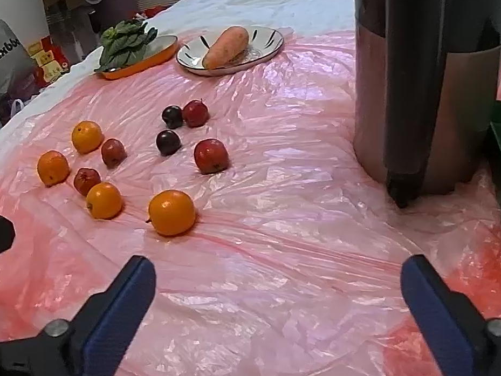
Suppose a lens blur is added that grows stronger with distance from the camera. Which of the carrot or the red fruit located at (211, 155) would be more blurred?
Answer: the carrot
A gripper starting at the camera moves straight at a fixed speed. Which of the red fruit located at (211, 155) or the carrot takes less time to reach?
Answer: the red fruit
